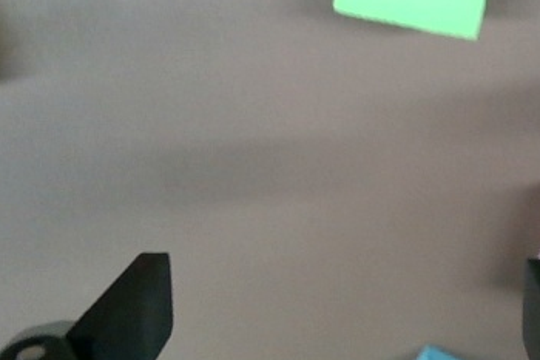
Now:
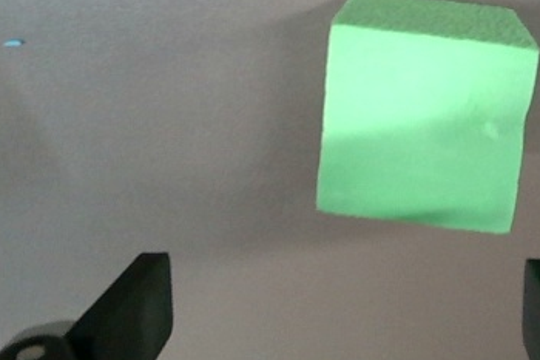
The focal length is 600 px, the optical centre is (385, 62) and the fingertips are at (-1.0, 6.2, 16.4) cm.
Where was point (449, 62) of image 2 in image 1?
out of view
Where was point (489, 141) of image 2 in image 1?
out of view
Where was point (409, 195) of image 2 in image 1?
[404, 2]
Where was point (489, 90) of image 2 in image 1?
out of view
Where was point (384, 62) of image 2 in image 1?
out of view
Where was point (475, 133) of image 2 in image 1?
out of view
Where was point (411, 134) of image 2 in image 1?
out of view
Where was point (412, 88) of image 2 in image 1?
out of view
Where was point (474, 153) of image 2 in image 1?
out of view
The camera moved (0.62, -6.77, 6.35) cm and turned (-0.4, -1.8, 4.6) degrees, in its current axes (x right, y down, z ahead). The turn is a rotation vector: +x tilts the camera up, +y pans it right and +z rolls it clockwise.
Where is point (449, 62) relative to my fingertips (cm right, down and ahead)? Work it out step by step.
Match in image 1: out of view, so can't triangulate
Depth by eye: about 17.2 cm
Right of the camera = (x - centre x) * depth / focal length = (449 - 385) * 17.2 / 600 = 1.8 cm
Down from the camera = (y - centre y) * depth / focal length = (62 - 62) * 17.2 / 600 = 0.0 cm
From the fingertips = (right, down, depth) - fingertips = (1.8, 0.0, 17.2) - (-1.0, 6.2, 16.4) = (2.8, -6.2, 0.8) cm
Between the fingers? no
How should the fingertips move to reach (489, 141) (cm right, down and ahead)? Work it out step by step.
Match in image 1: out of view, so can't triangulate
Depth by eye: about 17.6 cm
Right of the camera = (x - centre x) * depth / focal length = (489 - 385) * 17.6 / 600 = 3.1 cm
Down from the camera = (y - centre y) * depth / focal length = (141 - 62) * 17.6 / 600 = 2.3 cm
From the fingertips = (right, down, depth) - fingertips = (3.1, 2.3, 17.6) - (-1.0, 6.2, 16.4) = (4.1, -3.9, 1.2) cm
Between the fingers? no
